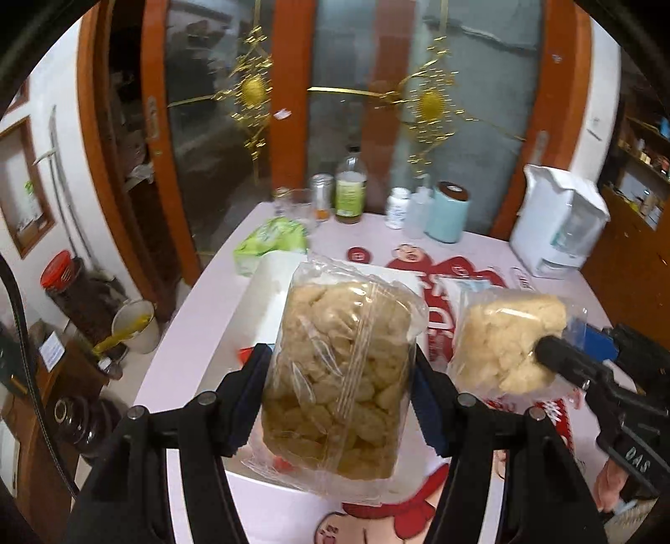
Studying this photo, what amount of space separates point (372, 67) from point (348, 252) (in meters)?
0.459

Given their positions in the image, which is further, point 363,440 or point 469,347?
point 469,347

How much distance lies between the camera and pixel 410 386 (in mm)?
96

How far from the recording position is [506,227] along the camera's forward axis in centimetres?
65.9

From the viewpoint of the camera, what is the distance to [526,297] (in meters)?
0.117

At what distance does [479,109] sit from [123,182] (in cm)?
128.7

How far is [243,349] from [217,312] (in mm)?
117

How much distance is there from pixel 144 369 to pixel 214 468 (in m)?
1.379

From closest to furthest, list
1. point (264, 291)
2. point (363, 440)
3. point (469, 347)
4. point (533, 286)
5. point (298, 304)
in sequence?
point (363, 440) < point (298, 304) < point (469, 347) < point (264, 291) < point (533, 286)

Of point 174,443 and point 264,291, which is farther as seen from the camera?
point 264,291

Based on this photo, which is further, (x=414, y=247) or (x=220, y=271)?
(x=414, y=247)

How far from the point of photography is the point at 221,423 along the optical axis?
6.6cm

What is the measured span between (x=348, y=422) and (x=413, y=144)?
26.13 inches

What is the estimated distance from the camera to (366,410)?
0.087m

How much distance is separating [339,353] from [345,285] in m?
0.028

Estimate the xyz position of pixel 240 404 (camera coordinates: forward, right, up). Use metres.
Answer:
(0.076, -0.031, -0.040)

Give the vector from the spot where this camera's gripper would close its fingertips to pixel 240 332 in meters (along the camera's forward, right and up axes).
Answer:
(0.199, -0.124, -0.030)

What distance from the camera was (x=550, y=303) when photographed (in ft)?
0.358

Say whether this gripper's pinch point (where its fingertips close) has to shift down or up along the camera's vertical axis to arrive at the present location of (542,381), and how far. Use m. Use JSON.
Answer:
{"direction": "down", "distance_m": 0.026}

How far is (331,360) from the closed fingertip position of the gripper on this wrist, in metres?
0.038

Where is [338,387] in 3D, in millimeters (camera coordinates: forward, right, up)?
(89, 2, -38)

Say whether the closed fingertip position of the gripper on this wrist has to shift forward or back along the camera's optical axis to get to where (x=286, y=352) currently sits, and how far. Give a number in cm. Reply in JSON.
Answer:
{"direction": "back", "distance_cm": 3.2}

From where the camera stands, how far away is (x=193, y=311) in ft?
1.320

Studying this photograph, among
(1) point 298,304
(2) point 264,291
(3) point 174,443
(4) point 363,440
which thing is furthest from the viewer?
(2) point 264,291

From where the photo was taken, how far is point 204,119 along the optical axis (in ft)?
1.873

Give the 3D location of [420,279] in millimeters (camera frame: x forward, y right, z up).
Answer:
(508, 179, 10)

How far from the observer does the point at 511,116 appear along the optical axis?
0.453 m
